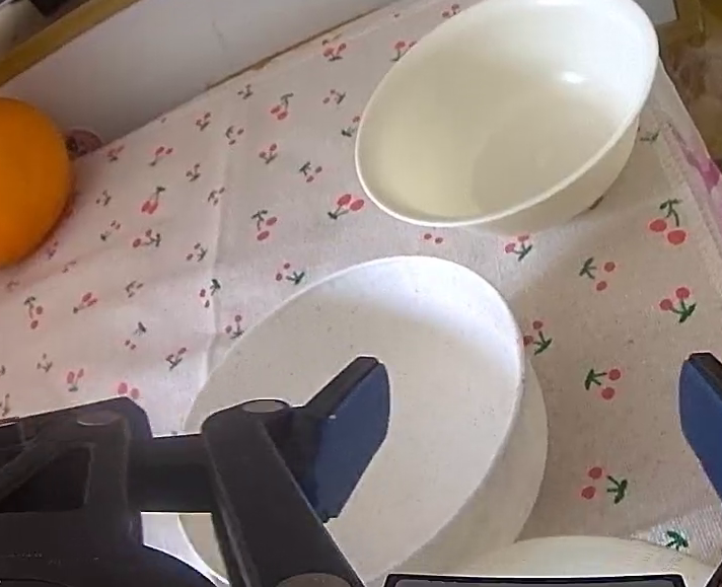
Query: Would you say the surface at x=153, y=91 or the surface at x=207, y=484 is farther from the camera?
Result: I think the surface at x=153, y=91.
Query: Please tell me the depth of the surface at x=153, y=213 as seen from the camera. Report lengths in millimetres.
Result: I'd estimate 392 mm.
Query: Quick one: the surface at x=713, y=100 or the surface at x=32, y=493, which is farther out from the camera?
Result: The surface at x=713, y=100 is farther.
